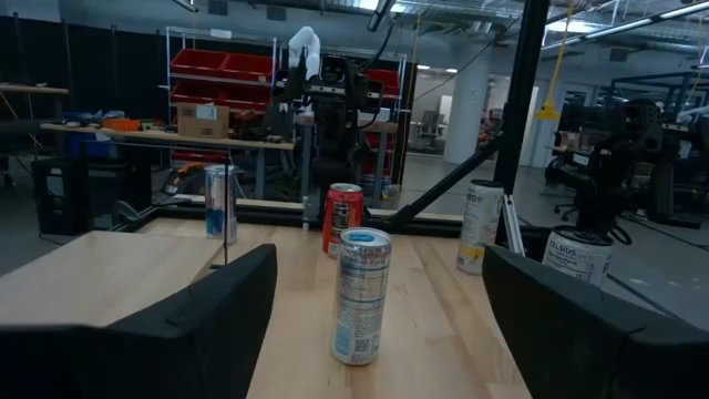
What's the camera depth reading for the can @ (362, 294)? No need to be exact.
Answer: Around 14 inches.
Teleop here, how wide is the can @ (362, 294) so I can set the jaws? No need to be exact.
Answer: Around 2 inches.
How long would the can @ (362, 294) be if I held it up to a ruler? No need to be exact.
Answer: Around 6 inches.
